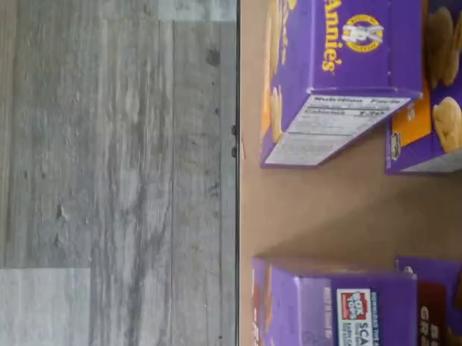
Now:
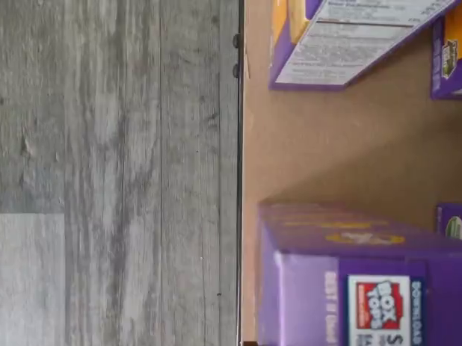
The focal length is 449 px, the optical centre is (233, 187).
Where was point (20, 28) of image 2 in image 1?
[61, 118]
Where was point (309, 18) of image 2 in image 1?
[284, 130]
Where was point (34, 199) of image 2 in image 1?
[66, 256]
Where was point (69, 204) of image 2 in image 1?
[95, 260]
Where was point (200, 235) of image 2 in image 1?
[204, 285]
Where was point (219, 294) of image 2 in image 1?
[220, 337]
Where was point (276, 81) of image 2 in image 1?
[265, 161]
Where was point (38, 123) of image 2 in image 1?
[72, 193]
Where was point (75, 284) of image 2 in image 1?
[98, 329]
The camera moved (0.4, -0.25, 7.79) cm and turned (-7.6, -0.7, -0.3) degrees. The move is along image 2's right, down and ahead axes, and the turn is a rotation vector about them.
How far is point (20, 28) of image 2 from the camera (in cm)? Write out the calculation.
Same point in image 1: (61, 118)
Lens distortion: small
Without the rotation = (61, 118) rotated by (7.6, 0.7, 0.3) degrees = (63, 55)
Shift in x = 63 - 20 = 43 px
Pixels from centre = 63 - 233 = -170 px
Depth = (focal length * move right - pixels from centre * move ahead) / shift = (449 * 0.4 - (-170) * 7.79) / 43 = (179.6 - (-1324.3)) / 43 = 1503.9 / 43 = 35.0 cm
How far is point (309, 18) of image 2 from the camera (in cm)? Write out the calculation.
Same point in image 1: (284, 130)
Lens distortion: small
Without the rotation = (284, 130) rotated by (7.6, 0.7, 0.3) degrees = (291, 68)
Shift in y = 68 - 18 = 50 px
Pixels from centre = 68 - 187 = -119 px
Depth = (focal length * move down - pixels from centre * move ahead) / shift = (449 * (-0.25) - (-119) * 7.79) / 50 = (-112.25 - (-927.01)) / 50 = 814.76 / 50 = 16.3 cm
